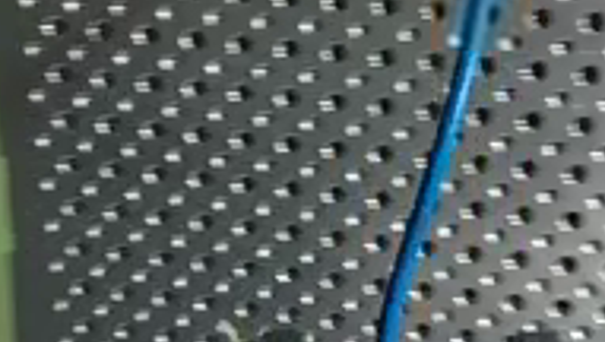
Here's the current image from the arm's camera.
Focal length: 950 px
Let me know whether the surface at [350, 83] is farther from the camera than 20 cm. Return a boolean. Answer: true
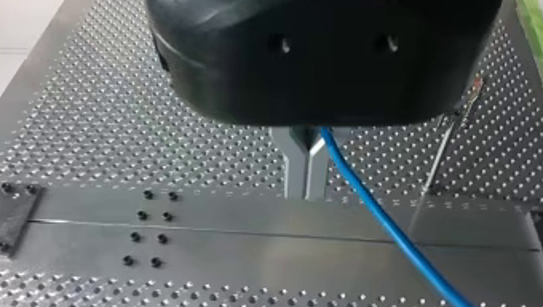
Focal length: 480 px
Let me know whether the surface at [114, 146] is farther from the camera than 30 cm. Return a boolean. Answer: true
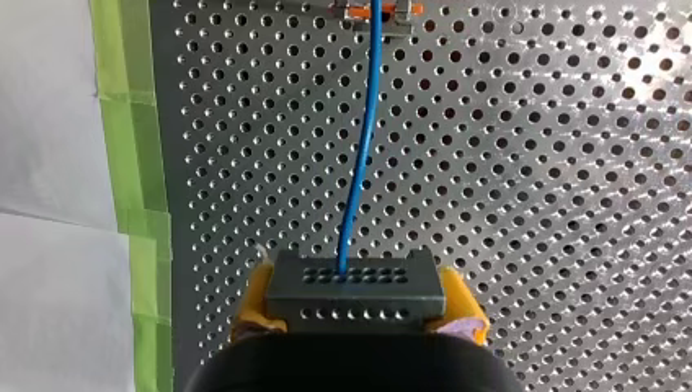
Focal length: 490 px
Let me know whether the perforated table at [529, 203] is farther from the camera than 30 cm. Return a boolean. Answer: true
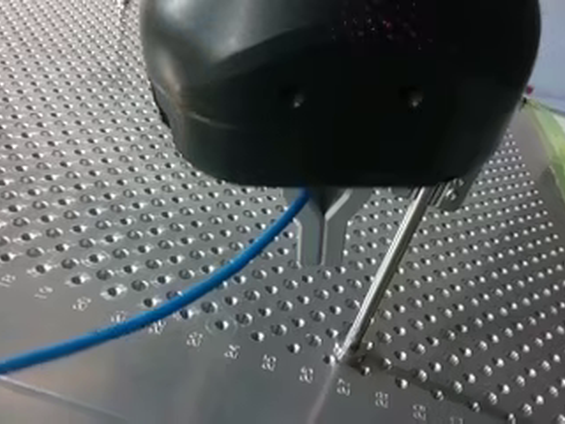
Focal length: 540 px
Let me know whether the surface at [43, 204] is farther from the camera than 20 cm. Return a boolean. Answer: true
